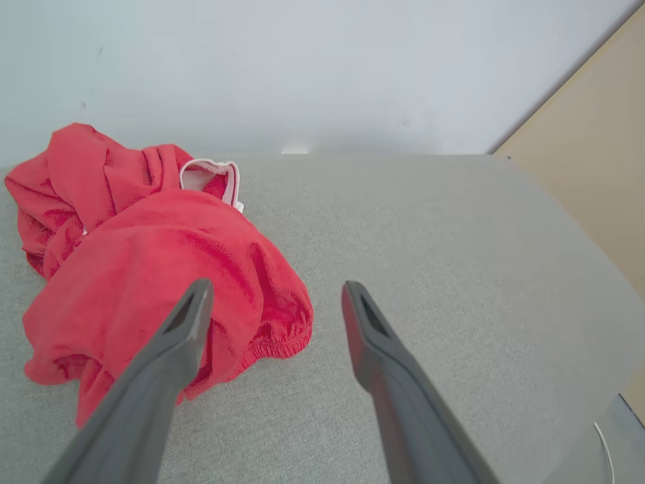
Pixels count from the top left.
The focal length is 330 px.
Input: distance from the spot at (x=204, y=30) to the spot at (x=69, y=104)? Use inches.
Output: around 9.3 in
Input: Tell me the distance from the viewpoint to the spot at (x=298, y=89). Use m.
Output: around 0.609 m
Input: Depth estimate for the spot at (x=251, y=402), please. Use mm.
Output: around 256 mm
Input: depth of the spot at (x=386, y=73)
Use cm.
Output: around 65.4 cm
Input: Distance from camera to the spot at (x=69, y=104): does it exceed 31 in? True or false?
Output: false
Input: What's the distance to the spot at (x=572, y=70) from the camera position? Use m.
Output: around 0.833 m
